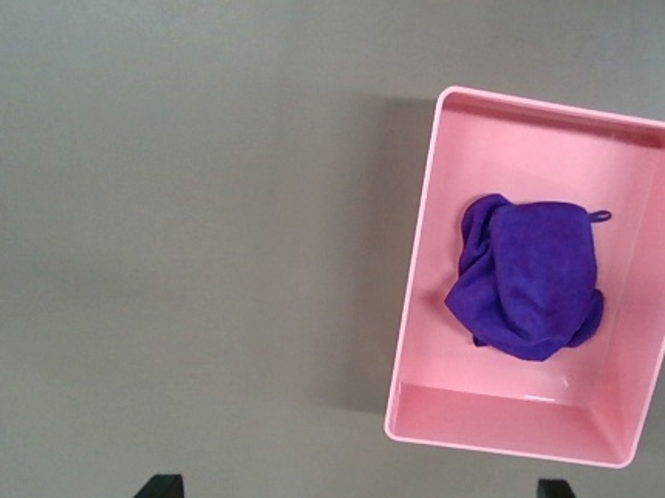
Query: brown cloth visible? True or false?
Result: false
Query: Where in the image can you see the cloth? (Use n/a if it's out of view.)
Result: <534, 279>
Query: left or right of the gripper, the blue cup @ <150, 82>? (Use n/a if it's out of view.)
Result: n/a
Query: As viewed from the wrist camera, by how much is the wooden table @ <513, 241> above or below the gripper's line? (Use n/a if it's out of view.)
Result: n/a
